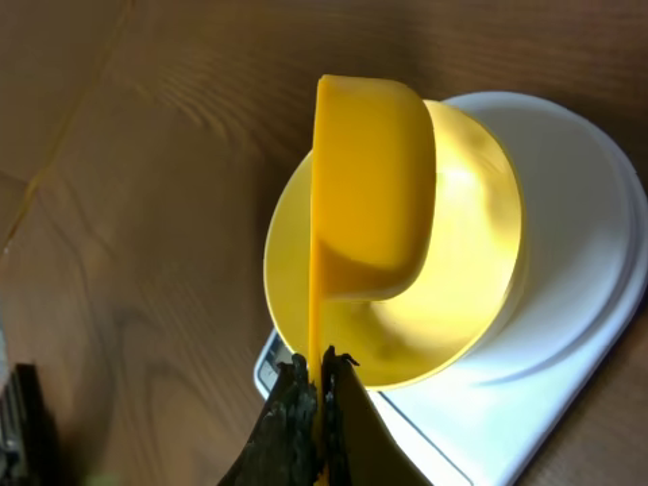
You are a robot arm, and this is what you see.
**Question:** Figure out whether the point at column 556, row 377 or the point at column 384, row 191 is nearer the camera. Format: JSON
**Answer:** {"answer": "point at column 384, row 191"}

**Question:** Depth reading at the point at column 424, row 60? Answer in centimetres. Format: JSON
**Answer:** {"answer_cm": 30.0}

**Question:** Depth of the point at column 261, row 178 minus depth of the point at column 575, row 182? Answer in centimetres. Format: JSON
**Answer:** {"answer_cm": 19.2}

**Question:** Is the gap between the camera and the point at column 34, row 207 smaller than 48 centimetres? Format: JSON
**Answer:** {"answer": false}

